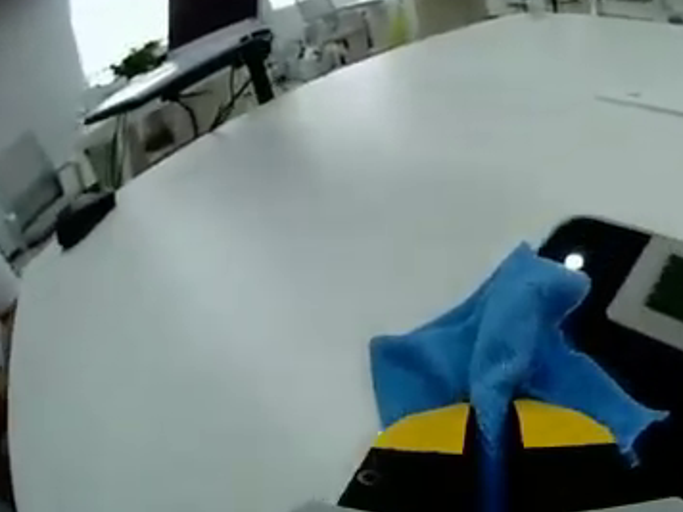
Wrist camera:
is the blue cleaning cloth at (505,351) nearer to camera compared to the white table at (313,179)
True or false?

true

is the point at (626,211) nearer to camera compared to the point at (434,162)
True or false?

true

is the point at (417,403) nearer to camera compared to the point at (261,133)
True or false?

true

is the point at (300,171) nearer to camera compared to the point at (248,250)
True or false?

false

